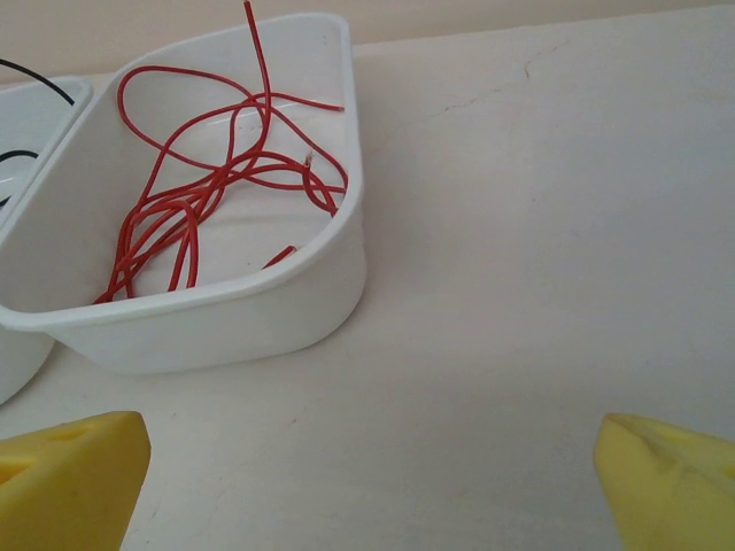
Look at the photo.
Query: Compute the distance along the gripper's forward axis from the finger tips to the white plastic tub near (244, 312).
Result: 6.6 centimeters
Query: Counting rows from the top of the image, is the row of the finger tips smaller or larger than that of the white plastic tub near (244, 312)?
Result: larger
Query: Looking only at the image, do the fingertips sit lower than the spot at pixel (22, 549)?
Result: no
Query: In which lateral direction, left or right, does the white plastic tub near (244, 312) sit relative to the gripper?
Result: left
